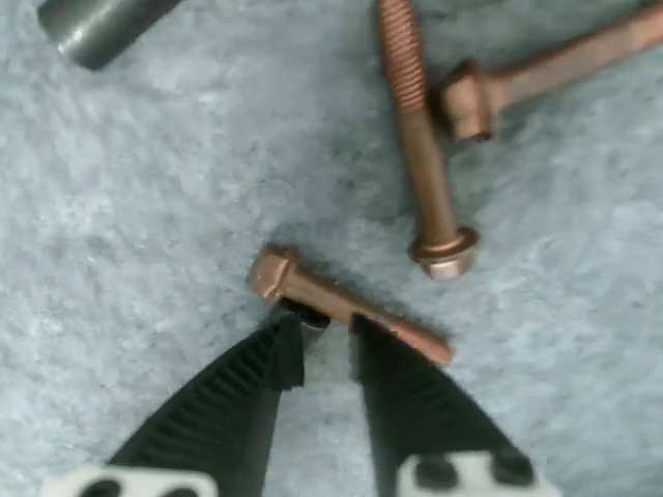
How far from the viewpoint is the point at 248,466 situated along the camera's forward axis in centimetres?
8.3

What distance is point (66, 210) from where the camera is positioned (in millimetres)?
143

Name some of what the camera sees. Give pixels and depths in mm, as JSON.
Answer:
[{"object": "loose copper bolt", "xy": [352, 309], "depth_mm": 147}, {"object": "spare sleeve", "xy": [103, 27], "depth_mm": 105}]

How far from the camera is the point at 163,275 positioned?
15.3cm

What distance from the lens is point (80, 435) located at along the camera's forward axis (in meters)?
0.188

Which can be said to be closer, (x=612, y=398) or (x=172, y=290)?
(x=172, y=290)

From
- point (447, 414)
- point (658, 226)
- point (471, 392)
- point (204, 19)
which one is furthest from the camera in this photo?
point (471, 392)

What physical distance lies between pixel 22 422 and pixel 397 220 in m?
0.167

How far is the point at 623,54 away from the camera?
11.2 cm

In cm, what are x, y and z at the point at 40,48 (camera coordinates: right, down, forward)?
(-7.5, -5.2, 12.2)

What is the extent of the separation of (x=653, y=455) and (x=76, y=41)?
0.246m

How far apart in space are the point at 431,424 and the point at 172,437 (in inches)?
1.85

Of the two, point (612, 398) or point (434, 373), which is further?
point (612, 398)

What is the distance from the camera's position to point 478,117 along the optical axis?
0.113 metres

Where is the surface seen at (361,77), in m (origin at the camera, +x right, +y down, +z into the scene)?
(0.008, -0.046, 0.124)

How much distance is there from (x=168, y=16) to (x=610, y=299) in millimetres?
158

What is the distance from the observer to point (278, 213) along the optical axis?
0.143 metres

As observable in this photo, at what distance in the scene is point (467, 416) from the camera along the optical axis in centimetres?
8.7
